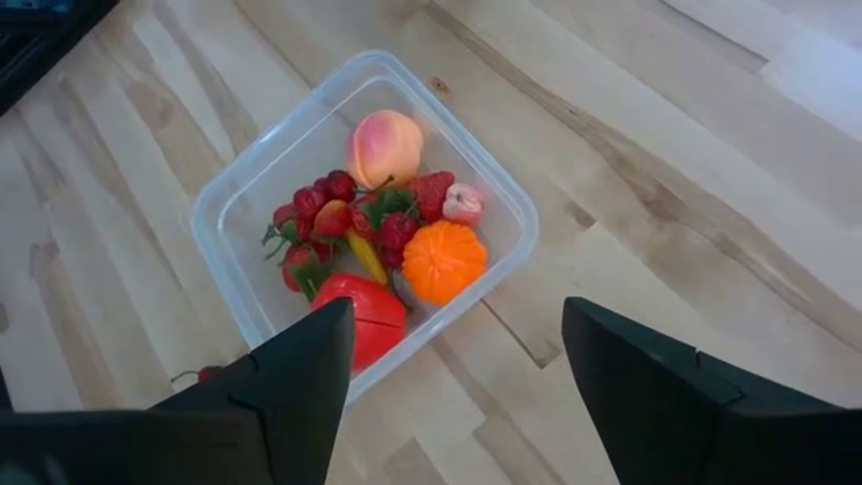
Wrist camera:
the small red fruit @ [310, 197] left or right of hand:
Left
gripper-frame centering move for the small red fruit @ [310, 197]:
Left by 9.1 cm and down by 2.0 cm
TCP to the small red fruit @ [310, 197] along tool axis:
19.1 cm
